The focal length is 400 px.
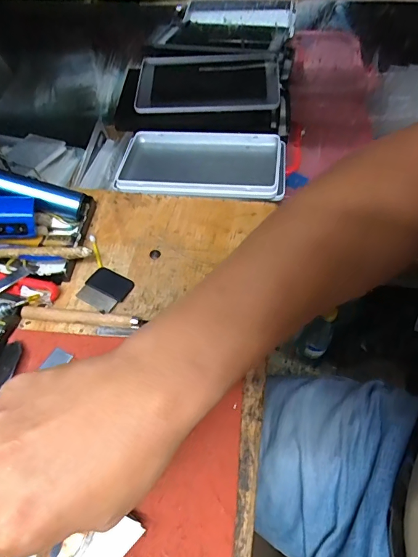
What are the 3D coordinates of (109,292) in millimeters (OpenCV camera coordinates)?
(-90, 13, 362)

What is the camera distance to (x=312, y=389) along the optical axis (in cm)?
48.2

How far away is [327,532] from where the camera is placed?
414mm

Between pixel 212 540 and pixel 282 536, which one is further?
pixel 282 536

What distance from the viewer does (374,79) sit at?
0.567m

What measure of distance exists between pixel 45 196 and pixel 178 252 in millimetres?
141

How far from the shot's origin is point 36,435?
0.181 m

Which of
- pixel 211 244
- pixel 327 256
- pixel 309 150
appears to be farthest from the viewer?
pixel 309 150

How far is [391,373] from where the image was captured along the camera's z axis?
850 mm

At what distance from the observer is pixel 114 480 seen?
0.592ft

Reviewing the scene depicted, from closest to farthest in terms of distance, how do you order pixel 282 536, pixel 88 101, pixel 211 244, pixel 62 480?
pixel 62 480 → pixel 211 244 → pixel 282 536 → pixel 88 101

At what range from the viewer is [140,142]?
492 millimetres

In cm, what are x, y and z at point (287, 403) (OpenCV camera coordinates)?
(9.4, 14.9, 47.7)

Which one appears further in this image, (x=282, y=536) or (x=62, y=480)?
(x=282, y=536)

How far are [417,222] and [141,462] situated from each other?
204 millimetres

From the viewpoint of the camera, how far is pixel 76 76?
67.8cm

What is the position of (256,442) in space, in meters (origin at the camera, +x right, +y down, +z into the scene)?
(0.034, 0.118, 0.288)

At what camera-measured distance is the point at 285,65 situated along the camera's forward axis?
0.586 meters

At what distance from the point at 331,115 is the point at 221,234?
27.8 cm

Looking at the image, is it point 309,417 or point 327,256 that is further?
point 309,417

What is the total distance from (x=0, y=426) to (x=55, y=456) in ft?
0.100

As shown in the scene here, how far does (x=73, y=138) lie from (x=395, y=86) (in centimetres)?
49.3

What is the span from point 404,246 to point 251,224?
0.582ft
